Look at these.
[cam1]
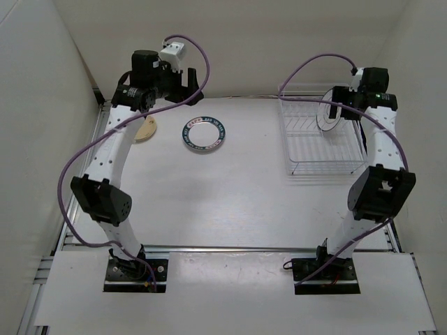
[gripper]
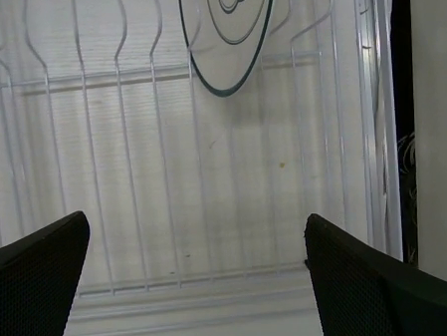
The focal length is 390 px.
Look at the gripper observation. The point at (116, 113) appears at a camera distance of 35.4 cm.
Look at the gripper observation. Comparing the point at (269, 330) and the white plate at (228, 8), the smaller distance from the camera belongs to the white plate at (228, 8).
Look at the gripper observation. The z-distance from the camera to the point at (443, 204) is 35.5 cm.
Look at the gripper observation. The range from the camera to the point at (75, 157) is 35.5 cm.
